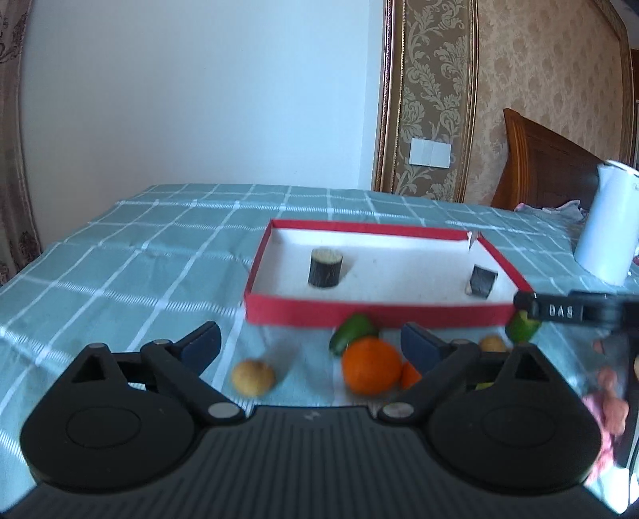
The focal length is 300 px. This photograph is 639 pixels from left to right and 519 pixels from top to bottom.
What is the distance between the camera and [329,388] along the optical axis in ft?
0.67

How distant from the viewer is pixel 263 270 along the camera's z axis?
34.3cm

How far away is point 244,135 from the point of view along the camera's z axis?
852 mm

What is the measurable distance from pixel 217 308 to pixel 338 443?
251 mm

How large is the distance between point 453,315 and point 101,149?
1.03 m

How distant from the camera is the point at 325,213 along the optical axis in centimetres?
55.0

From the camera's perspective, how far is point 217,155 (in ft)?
2.82

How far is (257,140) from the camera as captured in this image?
86.7 centimetres

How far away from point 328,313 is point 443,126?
3.016 ft

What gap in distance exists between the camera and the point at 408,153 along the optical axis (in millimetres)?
905

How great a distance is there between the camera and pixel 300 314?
0.832 feet

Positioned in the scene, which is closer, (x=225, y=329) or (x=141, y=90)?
(x=225, y=329)

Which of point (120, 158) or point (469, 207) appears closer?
point (469, 207)

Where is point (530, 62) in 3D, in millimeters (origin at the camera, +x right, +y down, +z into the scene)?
(1043, -903, 900)

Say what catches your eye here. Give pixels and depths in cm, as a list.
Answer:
- red box (299, 313): 25.3 cm
- green fruit (354, 333): 22.6 cm
- checked tablecloth (140, 260): 35.1 cm
- orange (372, 365): 18.8 cm

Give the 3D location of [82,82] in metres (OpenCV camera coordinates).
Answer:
(-0.738, -0.547, 0.622)

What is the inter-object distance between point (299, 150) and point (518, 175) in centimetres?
88.3

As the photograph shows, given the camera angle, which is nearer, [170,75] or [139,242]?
[139,242]
